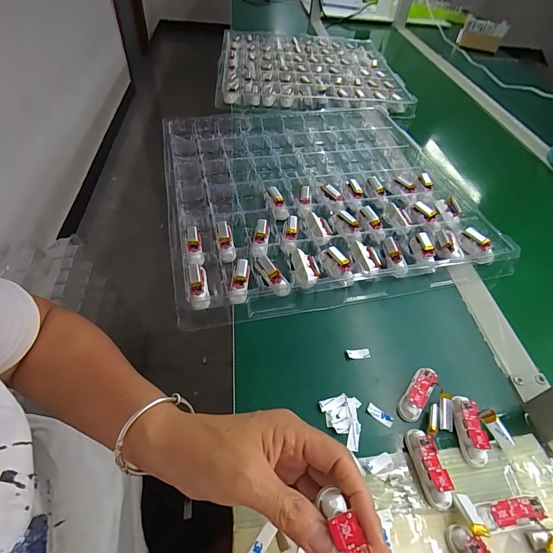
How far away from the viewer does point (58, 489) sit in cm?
31.4

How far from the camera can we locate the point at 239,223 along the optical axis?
0.495 meters

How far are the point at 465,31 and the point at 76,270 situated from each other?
1453 millimetres

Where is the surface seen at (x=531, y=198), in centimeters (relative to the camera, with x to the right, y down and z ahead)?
(61.7, -18.9, 81.4)

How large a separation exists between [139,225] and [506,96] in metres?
1.479

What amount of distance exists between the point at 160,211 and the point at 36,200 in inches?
22.80

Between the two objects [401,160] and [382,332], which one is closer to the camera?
[382,332]

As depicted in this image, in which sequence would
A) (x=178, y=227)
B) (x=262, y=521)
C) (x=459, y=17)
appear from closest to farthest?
1. (x=262, y=521)
2. (x=178, y=227)
3. (x=459, y=17)

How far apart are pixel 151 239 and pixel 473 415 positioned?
1.523 m

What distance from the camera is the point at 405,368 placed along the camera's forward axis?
0.373 meters

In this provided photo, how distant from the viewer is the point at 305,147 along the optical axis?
2.247ft

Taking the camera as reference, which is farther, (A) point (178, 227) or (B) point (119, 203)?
(B) point (119, 203)

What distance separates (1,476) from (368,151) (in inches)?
26.21

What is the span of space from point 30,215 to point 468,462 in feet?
6.390

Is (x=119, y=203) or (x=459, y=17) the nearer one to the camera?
(x=459, y=17)

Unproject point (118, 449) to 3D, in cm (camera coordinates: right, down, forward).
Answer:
(-11.0, 12.0, 23.2)

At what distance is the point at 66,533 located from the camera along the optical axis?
28.9 centimetres

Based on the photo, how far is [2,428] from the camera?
0.226m

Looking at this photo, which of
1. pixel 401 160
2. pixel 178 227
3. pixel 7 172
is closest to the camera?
pixel 178 227

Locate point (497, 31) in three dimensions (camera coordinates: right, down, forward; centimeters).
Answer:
(74.9, -83.1, 113.7)

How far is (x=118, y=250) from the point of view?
5.229 ft

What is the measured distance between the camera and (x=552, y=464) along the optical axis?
0.315 metres

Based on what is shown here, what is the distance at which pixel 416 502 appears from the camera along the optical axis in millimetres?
290
